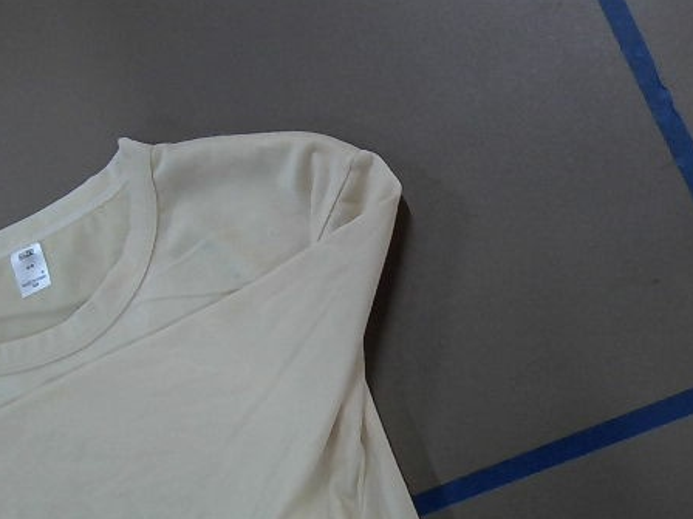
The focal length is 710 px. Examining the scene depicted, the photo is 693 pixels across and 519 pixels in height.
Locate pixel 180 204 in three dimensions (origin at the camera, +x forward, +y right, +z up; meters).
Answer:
(0.379, -0.085, 0.028)

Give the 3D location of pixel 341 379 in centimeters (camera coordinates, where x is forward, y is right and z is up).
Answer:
(32.7, -0.2, -5.5)

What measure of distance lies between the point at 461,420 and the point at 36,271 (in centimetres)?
24.8

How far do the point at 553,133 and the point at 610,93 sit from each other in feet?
0.098

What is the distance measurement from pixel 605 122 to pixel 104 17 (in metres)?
0.274

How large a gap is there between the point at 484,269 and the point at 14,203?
26.8cm

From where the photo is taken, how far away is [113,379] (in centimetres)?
38.4

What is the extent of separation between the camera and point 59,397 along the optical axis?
1.295ft

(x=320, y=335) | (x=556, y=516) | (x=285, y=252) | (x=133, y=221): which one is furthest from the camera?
(x=133, y=221)

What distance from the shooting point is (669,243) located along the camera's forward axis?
0.975 ft

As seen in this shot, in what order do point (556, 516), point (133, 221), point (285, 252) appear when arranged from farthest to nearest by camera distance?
point (133, 221) → point (285, 252) → point (556, 516)

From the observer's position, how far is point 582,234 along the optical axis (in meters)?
0.310

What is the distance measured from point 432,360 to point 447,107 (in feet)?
0.391

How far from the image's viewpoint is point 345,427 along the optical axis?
0.325m

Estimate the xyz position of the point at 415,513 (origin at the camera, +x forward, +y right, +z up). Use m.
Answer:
(0.317, 0.031, -0.115)

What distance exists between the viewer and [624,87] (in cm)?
31.0

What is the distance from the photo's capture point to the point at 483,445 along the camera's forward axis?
31.7 cm

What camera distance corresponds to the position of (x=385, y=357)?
0.337 meters

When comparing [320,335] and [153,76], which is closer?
[320,335]

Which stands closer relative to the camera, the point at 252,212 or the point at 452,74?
the point at 452,74

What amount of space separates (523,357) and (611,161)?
95 mm

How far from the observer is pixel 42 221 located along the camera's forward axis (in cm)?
40.9

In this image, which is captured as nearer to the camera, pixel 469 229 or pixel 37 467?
pixel 469 229
